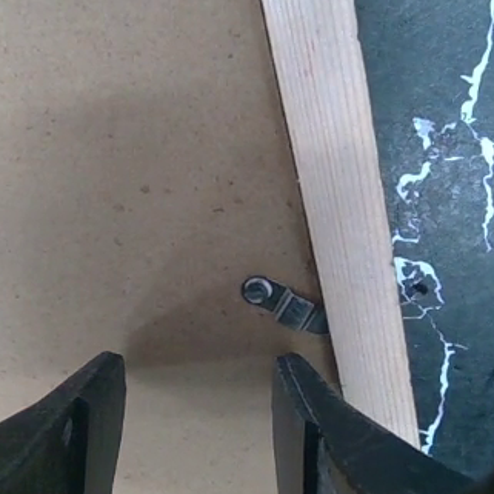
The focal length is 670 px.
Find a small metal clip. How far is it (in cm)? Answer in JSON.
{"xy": [302, 314], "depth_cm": 14.5}
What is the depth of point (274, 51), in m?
0.117
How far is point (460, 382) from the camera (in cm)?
16.2
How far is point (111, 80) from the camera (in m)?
0.126
